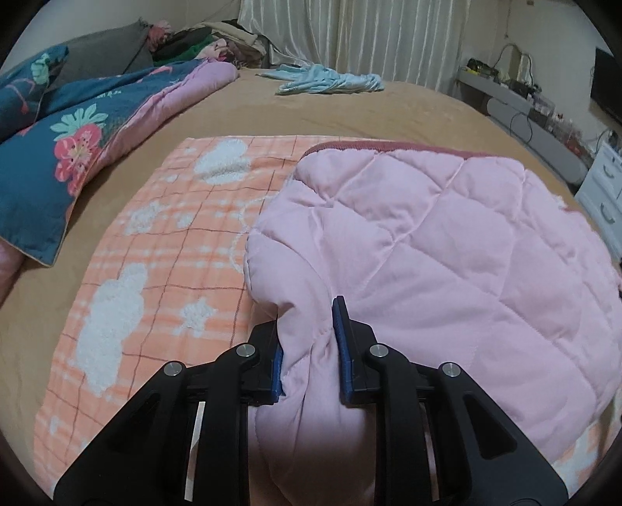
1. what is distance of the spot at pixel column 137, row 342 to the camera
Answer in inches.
6.4 in
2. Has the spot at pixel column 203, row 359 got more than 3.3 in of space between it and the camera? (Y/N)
Y
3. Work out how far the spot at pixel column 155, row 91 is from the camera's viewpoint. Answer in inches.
17.2 in
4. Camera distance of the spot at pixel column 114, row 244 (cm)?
23.7 cm
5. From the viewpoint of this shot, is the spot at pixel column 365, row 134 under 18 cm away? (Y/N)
N
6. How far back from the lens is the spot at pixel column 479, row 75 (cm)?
152.9 cm
